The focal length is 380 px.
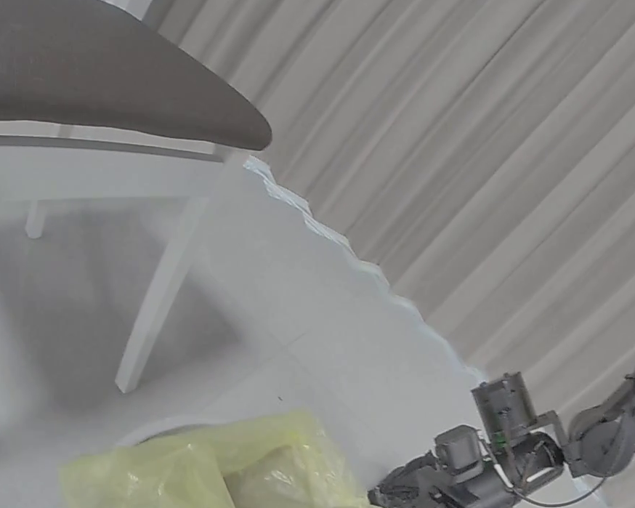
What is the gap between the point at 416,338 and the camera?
1.246 metres

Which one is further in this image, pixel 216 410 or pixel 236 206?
pixel 236 206

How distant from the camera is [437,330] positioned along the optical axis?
1.328 meters

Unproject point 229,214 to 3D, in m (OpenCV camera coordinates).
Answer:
(-0.276, -0.128, 1.186)

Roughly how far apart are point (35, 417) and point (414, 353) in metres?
1.021

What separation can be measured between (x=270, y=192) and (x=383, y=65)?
64.4 centimetres

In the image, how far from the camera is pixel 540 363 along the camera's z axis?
1157 millimetres

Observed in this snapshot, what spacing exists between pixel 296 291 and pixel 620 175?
1.096 m

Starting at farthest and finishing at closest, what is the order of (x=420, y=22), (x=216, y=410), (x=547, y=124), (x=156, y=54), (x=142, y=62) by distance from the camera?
(x=420, y=22) > (x=547, y=124) > (x=216, y=410) > (x=156, y=54) > (x=142, y=62)

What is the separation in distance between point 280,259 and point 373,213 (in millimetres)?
445

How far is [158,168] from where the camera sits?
0.314 m

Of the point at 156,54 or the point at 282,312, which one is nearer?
the point at 156,54

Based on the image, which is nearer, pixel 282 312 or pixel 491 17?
pixel 282 312

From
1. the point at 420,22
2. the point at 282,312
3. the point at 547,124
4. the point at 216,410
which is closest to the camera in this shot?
the point at 216,410

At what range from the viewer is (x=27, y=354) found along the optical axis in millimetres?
480

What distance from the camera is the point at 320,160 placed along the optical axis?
1.489 metres

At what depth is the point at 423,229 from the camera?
131.3 cm

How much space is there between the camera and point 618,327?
1016 millimetres

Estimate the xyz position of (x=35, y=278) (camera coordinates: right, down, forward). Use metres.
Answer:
(-0.499, 0.026, 0.591)

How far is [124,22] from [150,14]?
5.740 ft

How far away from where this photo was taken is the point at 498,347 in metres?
1.228

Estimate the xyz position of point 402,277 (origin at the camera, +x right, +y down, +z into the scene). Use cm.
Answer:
(31.5, 8.5, 136.6)

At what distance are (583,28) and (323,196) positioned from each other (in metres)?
1.105
